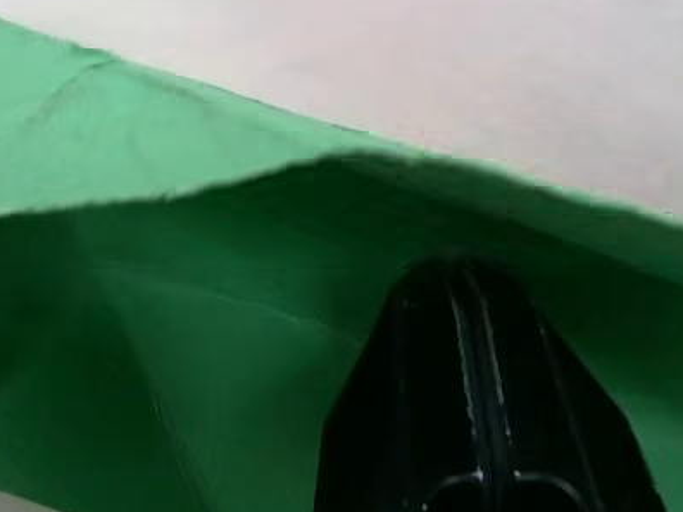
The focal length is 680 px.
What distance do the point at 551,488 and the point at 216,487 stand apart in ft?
0.162

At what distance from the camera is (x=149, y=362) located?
9.9 centimetres

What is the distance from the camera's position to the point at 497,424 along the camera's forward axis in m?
0.063

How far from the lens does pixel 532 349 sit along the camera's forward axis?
0.069 metres

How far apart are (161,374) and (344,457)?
4.3cm

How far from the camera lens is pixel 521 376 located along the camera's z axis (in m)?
0.066

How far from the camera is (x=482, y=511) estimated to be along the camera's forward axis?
6.0 centimetres

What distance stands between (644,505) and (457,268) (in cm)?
3.4

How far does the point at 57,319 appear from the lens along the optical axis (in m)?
0.101

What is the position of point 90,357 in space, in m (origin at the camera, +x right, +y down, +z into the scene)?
(-0.035, 0.014, 0.099)

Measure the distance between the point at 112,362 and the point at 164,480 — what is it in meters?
0.018

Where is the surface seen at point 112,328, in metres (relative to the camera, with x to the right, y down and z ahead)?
(-0.033, 0.010, 0.101)

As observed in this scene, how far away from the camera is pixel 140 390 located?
97mm

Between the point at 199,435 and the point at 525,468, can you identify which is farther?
the point at 199,435

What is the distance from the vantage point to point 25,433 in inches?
3.73

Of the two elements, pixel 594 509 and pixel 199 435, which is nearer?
pixel 594 509

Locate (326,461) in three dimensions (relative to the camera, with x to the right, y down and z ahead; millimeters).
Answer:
(-1, 19, 65)

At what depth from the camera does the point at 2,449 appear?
3.69 inches
